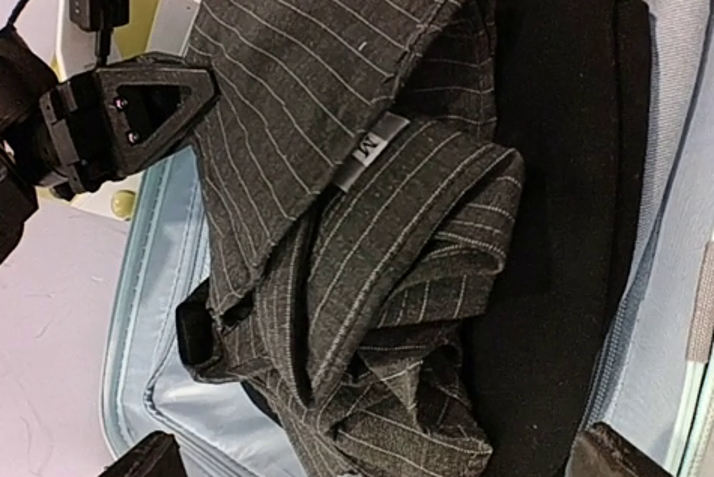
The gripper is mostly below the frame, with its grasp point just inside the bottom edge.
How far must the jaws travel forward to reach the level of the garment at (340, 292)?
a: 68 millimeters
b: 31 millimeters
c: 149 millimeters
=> a
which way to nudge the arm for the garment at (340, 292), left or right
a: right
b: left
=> b
